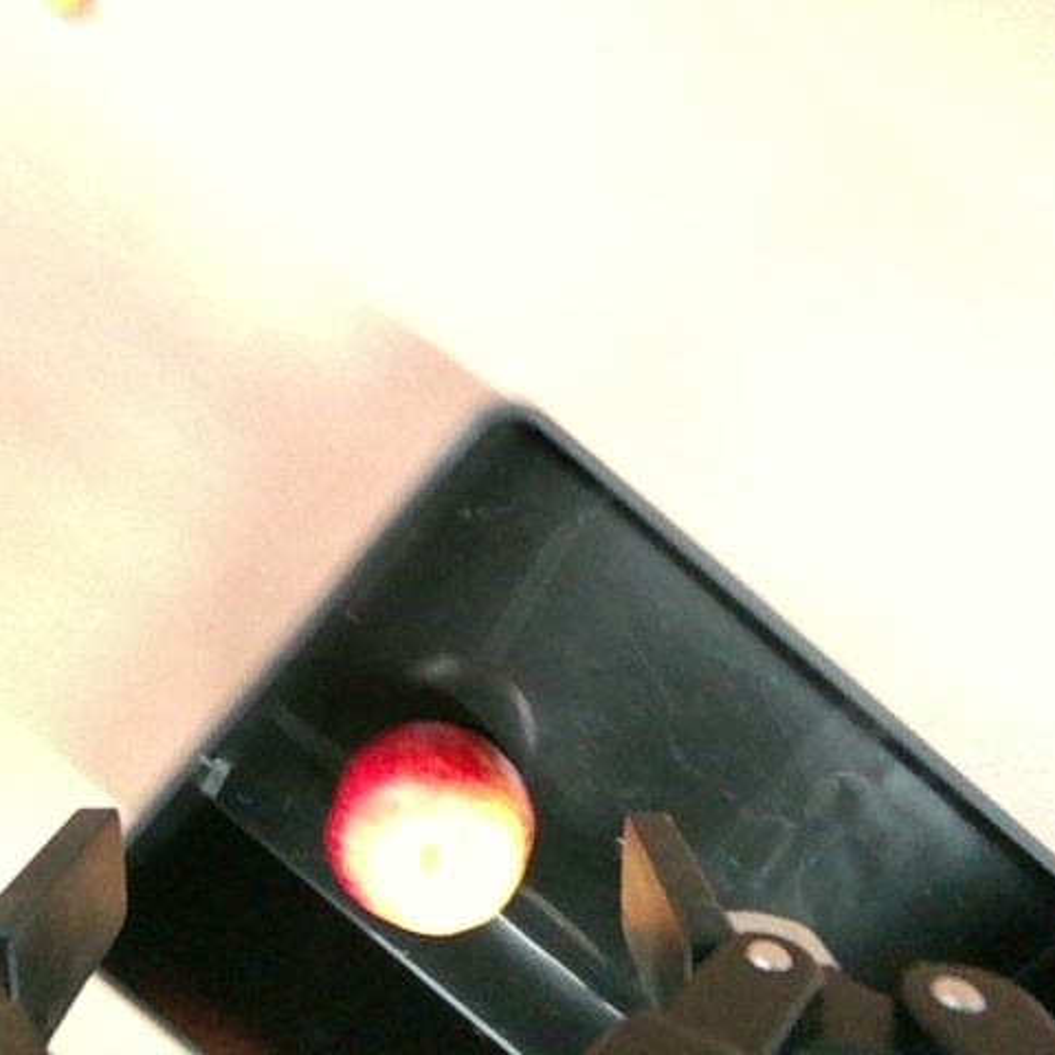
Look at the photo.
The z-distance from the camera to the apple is 11.5 in.
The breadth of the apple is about 2.9 in.
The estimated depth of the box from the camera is 13.2 in.
